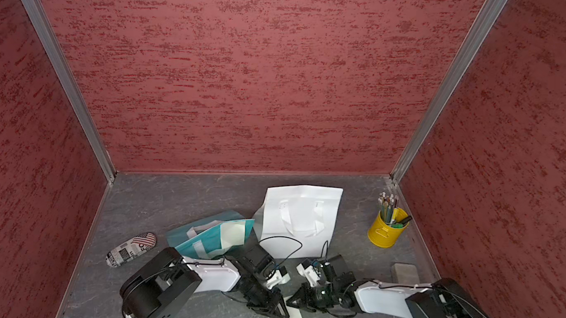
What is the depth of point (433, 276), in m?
1.006
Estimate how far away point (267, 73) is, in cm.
92.3
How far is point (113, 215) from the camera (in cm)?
110.8
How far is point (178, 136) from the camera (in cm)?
112.0
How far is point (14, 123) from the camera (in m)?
0.739
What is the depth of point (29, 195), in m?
0.788
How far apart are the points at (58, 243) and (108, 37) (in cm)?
62.9
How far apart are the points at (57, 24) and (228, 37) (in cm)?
47.4
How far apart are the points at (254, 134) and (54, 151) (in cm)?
65.1
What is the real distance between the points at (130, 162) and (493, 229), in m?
1.230
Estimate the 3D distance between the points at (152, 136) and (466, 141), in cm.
103.9
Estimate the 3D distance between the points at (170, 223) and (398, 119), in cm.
89.6
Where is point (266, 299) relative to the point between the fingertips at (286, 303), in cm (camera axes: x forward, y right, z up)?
-9.5, -6.8, 4.3
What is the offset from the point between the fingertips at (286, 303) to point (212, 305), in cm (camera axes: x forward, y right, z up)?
0.3, -22.1, -0.5
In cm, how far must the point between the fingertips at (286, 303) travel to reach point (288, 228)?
22.4
